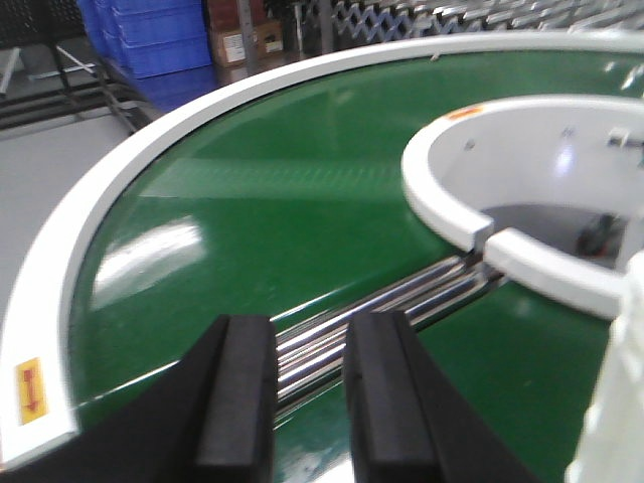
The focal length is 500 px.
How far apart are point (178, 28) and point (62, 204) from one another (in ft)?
7.112

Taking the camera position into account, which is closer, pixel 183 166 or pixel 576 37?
pixel 183 166

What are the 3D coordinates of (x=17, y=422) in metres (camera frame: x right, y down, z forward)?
(-0.256, 0.179, 0.443)

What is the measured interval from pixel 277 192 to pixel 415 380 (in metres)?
0.753

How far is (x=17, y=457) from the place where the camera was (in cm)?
41.2

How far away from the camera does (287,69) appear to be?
4.389 ft

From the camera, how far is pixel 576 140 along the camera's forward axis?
97.5 cm

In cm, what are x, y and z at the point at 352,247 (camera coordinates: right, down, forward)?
(6.4, 3.8, 69.4)

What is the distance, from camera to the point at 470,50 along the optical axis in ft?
4.760

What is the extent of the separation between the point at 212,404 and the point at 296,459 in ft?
1.278

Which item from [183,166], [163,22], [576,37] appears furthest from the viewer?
[163,22]

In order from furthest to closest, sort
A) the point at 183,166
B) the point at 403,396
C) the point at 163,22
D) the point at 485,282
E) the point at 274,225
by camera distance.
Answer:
the point at 163,22
the point at 183,166
the point at 274,225
the point at 485,282
the point at 403,396

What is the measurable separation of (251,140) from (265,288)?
482 millimetres

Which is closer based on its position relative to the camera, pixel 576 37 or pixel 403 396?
pixel 403 396

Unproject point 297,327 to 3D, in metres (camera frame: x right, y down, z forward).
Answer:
(-0.011, 0.126, 0.581)

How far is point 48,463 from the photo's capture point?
2.59 inches

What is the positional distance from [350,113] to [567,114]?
1.431ft

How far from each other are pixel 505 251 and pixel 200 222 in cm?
44.5

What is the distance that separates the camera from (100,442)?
73mm

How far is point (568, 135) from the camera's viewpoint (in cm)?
97.8

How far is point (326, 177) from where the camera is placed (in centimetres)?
87.2

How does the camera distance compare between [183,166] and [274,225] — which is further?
[183,166]

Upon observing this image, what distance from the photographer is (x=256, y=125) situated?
1.111 metres
